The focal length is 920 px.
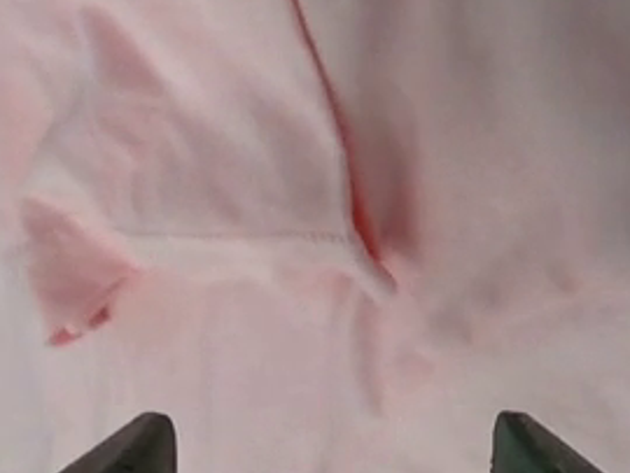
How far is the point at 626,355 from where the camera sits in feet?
0.595

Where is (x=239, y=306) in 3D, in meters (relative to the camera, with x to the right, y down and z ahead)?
(-0.020, 0.019, 0.249)

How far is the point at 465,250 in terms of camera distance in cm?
19.3

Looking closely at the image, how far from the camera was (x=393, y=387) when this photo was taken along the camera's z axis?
227mm

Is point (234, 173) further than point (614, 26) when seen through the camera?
Yes

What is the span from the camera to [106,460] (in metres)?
0.116

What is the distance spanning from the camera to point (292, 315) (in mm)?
238

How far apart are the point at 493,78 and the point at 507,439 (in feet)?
0.229

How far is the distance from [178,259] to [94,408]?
0.376 feet

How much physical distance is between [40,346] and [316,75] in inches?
7.27

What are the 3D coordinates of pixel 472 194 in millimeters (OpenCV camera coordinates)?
(32, -8, 186)

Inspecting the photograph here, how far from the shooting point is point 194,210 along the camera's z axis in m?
0.222

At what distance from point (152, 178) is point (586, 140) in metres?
0.108

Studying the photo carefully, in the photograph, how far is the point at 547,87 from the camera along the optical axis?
165 mm

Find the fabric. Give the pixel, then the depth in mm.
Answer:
(309, 85), 192 mm

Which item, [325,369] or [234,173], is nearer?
[234,173]

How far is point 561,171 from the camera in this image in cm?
17.1

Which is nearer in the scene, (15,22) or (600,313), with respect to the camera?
(600,313)
